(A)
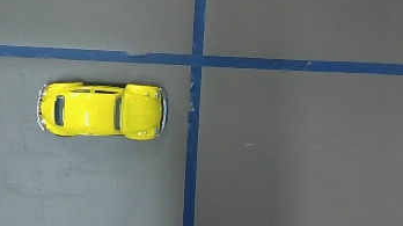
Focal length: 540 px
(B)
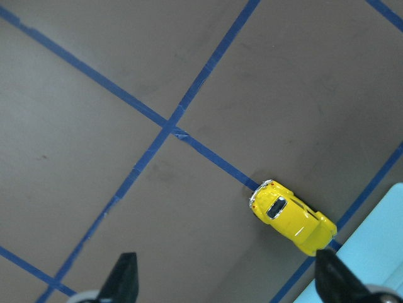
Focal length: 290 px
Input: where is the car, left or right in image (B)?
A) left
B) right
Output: B) right
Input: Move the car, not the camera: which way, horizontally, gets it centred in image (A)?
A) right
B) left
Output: A) right
